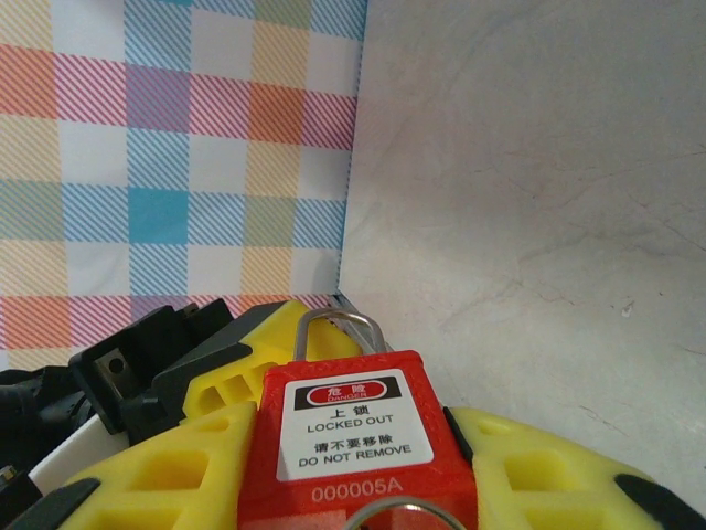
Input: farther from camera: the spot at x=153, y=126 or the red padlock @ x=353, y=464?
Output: The spot at x=153, y=126 is farther.
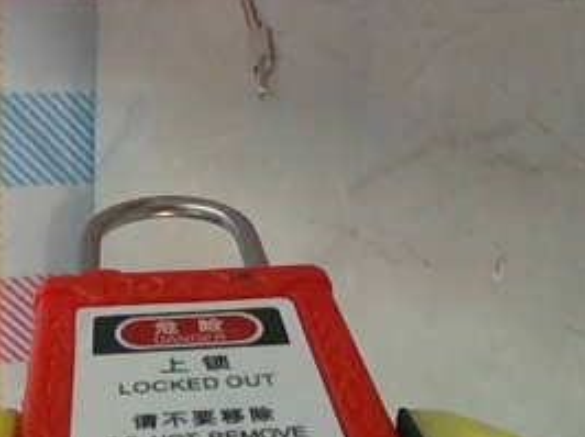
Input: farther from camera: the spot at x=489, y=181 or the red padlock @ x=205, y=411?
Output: The spot at x=489, y=181 is farther.
